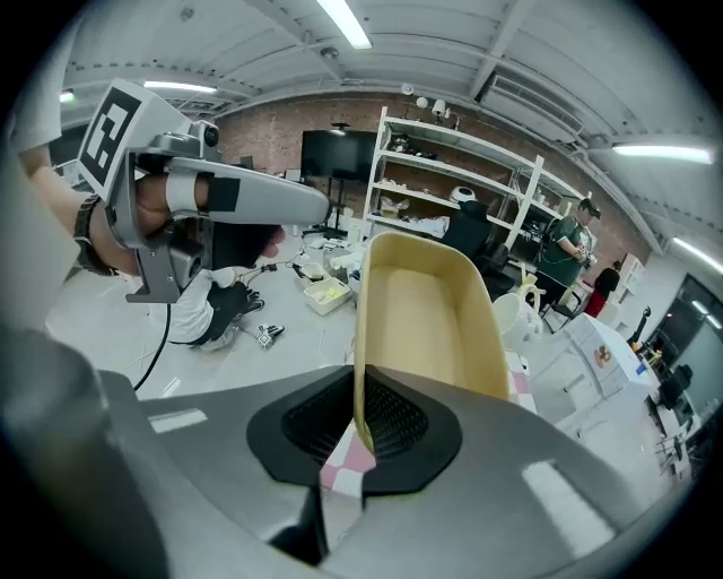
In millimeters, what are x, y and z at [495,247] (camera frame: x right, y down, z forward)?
(1470, -420, 1573)

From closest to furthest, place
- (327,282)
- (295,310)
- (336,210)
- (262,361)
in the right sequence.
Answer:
(262,361) < (295,310) < (327,282) < (336,210)

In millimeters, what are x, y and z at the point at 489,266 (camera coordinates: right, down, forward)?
(1319, -195, 1512)

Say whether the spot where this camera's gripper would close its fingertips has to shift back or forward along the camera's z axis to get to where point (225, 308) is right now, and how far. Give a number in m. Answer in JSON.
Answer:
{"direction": "forward", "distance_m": 0.702}

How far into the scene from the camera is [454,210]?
2.13m

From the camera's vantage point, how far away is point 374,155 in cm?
171.0

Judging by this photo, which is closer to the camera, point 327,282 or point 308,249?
point 327,282

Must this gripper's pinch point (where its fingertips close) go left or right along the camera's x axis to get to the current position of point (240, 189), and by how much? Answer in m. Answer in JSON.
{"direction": "left", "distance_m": 0.070}

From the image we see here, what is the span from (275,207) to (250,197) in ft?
0.06

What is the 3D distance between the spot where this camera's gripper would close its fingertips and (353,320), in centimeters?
126.0

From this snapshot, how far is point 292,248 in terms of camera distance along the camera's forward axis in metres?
2.25

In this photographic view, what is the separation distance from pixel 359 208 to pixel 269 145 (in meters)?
2.27

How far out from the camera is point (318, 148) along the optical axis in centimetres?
200.6

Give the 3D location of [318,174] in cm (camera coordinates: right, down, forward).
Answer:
(-64.3, -163.0, 222.0)

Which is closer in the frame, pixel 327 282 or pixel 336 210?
pixel 327 282

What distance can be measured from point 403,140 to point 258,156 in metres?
2.96

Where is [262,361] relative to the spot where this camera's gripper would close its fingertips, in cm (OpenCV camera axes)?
(-60.4, 41.7, 81.1)

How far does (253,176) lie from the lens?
87mm

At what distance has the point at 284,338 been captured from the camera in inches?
42.92

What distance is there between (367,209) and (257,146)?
2.93 meters

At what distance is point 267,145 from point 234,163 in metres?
1.12

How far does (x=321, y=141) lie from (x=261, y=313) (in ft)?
7.74

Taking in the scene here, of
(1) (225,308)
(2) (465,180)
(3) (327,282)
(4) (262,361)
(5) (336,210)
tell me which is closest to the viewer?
(1) (225,308)

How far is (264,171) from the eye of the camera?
2.78m

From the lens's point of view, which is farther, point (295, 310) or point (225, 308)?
point (295, 310)

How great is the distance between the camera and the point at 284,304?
1.36 meters

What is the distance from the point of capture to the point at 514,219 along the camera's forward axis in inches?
74.98
